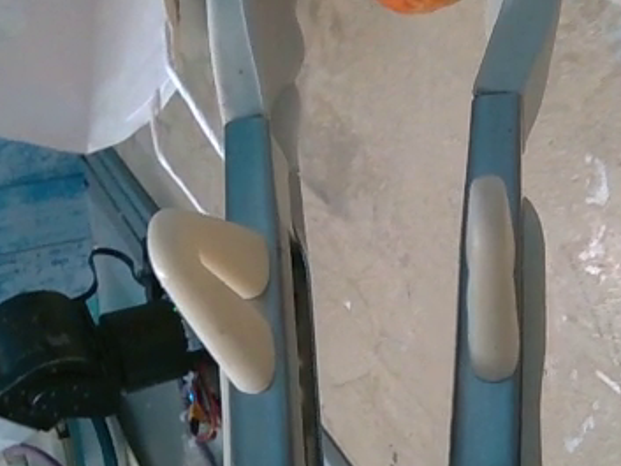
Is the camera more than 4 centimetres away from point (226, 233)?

Yes

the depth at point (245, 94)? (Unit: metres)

0.098 metres

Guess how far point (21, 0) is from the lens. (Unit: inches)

14.1 inches

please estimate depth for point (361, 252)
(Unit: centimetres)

31.0 centimetres

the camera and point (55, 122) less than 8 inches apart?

No

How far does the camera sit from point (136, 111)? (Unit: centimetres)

34.4 centimetres

